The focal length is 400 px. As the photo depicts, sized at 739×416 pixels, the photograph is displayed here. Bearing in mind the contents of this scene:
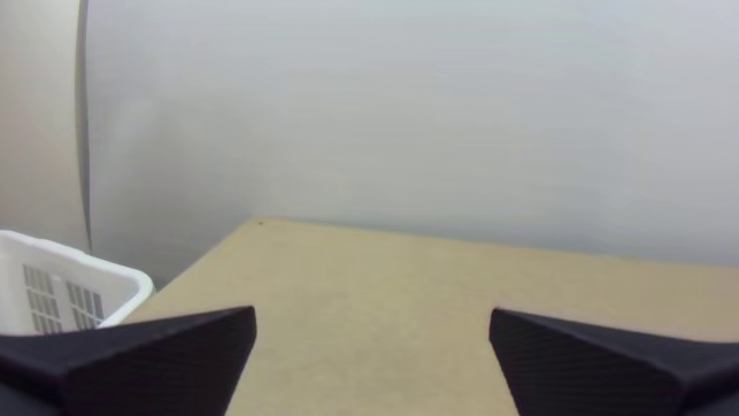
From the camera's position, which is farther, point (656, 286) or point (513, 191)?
point (513, 191)

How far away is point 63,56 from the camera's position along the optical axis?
1.844 ft

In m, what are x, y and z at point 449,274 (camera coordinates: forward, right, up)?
(0.381, 0.079, -0.065)

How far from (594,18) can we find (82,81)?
2.883ft

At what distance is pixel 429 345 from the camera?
10.98 inches

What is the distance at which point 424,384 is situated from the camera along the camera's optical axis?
0.786 feet

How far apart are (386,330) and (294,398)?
0.317 feet

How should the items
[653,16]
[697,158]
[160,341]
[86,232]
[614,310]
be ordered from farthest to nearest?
[86,232] > [697,158] > [653,16] > [614,310] > [160,341]

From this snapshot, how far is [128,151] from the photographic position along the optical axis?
0.60 meters

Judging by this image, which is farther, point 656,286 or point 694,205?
point 694,205

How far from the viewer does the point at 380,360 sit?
0.853 feet

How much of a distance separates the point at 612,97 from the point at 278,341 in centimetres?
55.4

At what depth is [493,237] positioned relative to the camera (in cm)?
55.9

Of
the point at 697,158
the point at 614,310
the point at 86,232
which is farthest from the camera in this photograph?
the point at 86,232

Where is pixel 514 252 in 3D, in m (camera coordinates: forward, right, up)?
(0.439, 0.169, -0.051)

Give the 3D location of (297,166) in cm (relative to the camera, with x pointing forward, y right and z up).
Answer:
(57.6, -10.7, 6.2)

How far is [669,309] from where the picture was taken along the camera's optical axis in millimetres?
323

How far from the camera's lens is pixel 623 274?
397 millimetres

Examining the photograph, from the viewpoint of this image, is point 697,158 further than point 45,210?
No

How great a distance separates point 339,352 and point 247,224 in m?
0.24

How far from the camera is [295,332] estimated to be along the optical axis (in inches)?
11.11

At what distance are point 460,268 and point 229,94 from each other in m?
0.41

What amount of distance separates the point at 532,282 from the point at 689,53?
49.2 centimetres
